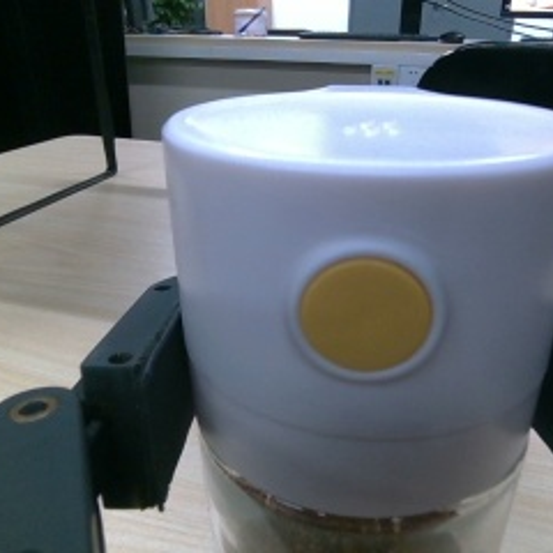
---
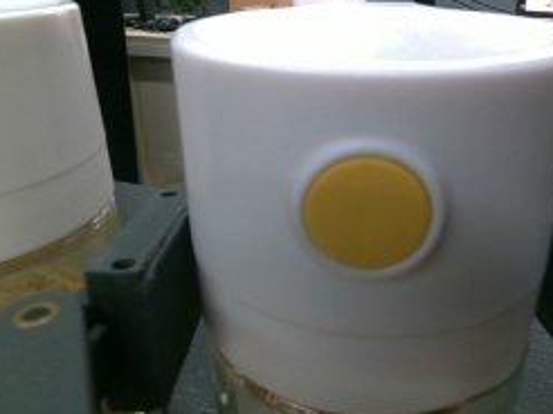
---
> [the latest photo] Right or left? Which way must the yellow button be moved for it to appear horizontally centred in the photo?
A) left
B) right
A
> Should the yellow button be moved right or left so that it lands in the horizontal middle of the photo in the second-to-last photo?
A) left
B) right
A
